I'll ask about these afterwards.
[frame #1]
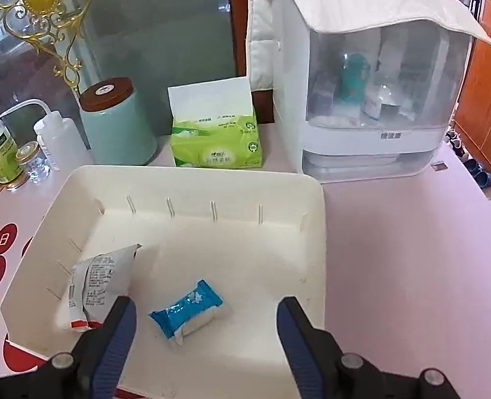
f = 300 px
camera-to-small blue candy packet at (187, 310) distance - 11 inches
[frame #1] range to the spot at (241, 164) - 17 inches
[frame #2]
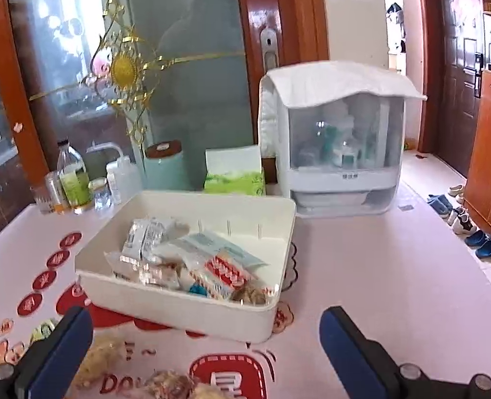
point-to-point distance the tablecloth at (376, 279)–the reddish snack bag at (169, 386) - 14 inches
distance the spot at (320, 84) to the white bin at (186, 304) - 16 inches
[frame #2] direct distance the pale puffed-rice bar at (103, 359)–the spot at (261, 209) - 14 inches
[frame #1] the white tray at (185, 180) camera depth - 14 inches
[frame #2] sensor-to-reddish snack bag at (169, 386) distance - 11 inches
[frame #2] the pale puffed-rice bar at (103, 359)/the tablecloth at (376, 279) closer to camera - the pale puffed-rice bar
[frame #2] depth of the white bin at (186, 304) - 13 inches
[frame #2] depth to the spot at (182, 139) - 29 inches
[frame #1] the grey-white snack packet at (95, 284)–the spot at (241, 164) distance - 10 inches
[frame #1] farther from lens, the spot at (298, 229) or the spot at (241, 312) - the spot at (298, 229)
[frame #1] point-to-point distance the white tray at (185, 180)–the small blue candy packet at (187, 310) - 6 inches
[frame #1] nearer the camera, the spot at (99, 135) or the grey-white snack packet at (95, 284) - the grey-white snack packet at (95, 284)
